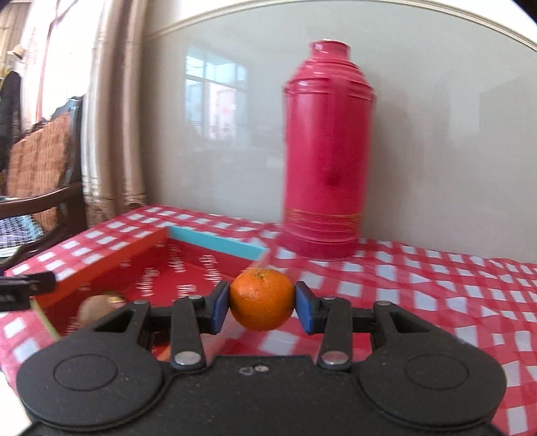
Perspective aside, which is smaller, the tall pink thermos flask or the orange fruit @ (261, 294)? Answer in JSON.
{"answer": "orange fruit"}
To be placed on the tall pink thermos flask, does the orange fruit @ (261, 294) have to go down or up in the frame? Answer in JSON.
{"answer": "up"}
Toward the orange fruit @ (261, 294): does the tall pink thermos flask go closer to the camera or farther from the camera? Answer in JSON.
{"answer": "closer"}
